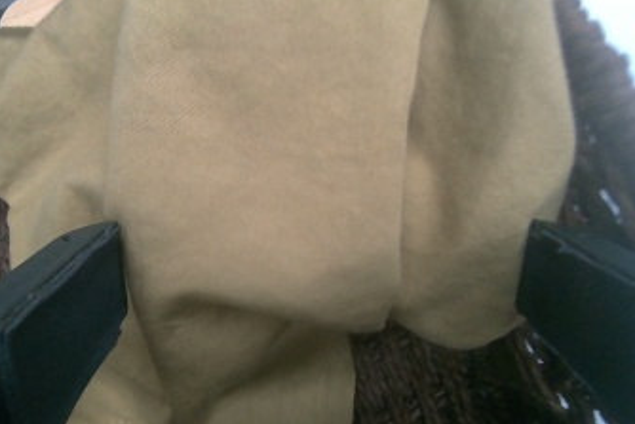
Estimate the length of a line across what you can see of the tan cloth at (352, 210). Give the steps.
Actual size ≈ 14.7 cm
Endpoints: (10, 210), (554, 210)
Apparent size = 554 - 10 = 544 px
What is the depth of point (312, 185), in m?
0.090
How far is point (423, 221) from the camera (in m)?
0.094
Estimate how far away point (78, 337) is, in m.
0.074
